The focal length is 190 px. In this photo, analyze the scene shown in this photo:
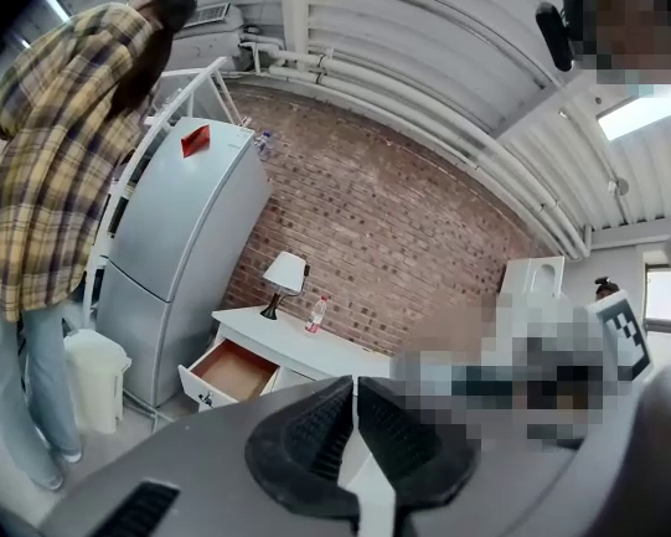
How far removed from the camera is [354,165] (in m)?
1.383

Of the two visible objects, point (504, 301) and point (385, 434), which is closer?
point (385, 434)

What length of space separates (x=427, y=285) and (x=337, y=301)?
2.302 feet

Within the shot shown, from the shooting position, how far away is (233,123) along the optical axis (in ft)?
3.957

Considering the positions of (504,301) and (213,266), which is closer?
(213,266)

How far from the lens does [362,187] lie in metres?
1.371

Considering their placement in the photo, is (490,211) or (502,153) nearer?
(502,153)

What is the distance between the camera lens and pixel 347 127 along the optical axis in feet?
4.635

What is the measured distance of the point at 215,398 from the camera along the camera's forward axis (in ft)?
1.581

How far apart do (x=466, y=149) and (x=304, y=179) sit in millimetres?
1339

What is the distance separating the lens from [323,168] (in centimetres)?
136.8

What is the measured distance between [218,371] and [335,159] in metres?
1.563

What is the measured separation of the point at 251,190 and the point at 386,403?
3.837 feet

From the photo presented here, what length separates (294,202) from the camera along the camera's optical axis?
1335 millimetres

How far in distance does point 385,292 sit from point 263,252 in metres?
0.915

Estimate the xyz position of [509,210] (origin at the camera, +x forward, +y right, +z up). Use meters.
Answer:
(1.451, 1.774, 0.643)

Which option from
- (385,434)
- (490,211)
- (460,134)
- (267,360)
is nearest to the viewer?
(385,434)

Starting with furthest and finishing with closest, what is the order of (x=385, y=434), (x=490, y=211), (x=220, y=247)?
(x=490, y=211)
(x=220, y=247)
(x=385, y=434)

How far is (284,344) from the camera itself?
0.716 meters

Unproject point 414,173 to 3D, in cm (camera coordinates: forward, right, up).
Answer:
(140.8, 65.1, 81.4)

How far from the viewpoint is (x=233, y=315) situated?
0.767 meters

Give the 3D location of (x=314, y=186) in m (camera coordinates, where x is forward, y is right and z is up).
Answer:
(1.353, -0.162, 0.614)

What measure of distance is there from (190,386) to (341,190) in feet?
4.688
